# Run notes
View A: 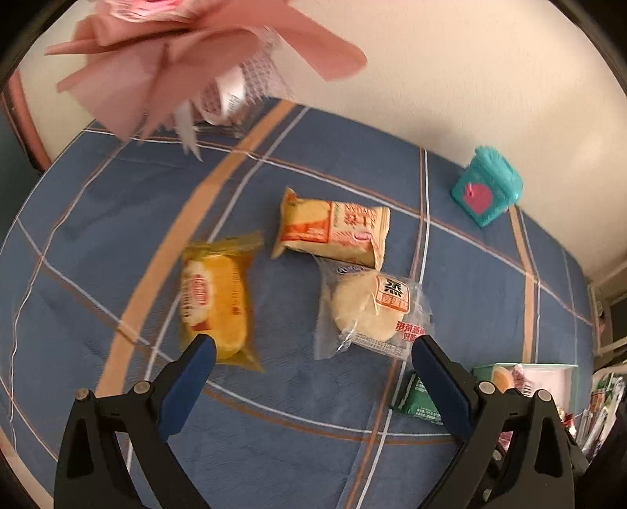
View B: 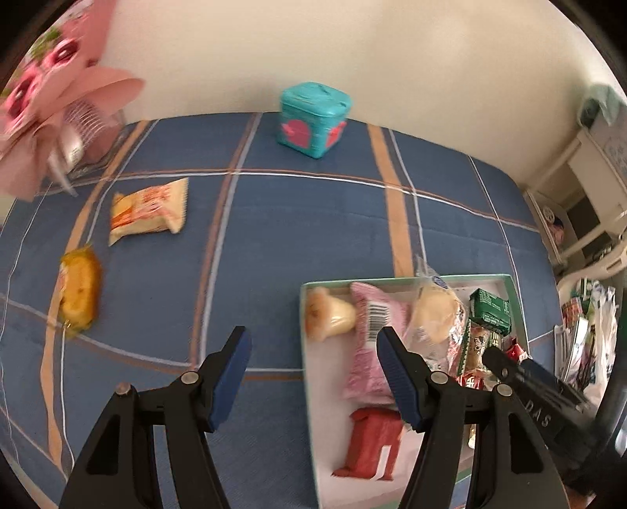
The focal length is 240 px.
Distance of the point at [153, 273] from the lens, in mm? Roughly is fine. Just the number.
212
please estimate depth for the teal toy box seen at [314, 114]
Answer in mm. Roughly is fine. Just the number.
240
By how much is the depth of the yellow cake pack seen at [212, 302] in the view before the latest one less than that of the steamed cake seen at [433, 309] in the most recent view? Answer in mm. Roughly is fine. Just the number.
50
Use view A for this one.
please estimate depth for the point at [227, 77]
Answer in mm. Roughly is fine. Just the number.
142
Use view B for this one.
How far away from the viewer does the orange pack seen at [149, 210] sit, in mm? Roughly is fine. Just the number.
202
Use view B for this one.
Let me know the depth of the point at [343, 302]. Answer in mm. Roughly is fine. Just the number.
204
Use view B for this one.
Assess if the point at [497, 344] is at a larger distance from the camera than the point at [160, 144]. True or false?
false
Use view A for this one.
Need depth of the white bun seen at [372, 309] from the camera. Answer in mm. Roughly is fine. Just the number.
157
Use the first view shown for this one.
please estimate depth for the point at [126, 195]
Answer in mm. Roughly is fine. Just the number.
205
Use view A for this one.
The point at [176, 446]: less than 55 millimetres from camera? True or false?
false
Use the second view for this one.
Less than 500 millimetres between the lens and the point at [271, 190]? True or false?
true
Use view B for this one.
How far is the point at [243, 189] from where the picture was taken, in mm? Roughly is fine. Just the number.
263
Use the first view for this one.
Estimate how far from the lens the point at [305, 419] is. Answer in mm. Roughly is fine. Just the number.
156
